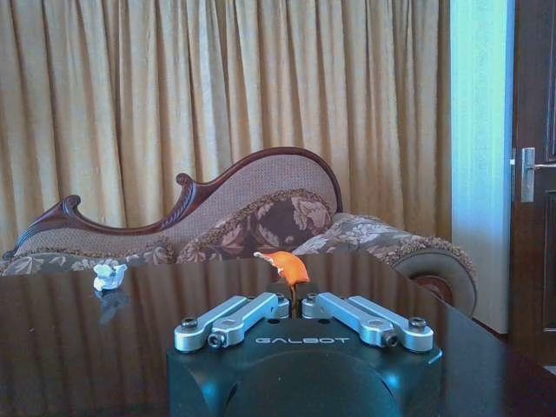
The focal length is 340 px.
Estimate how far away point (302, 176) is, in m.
1.73
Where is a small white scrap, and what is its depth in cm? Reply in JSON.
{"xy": [109, 278], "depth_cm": 45.6}
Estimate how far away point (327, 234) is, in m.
1.38
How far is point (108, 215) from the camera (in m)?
2.18
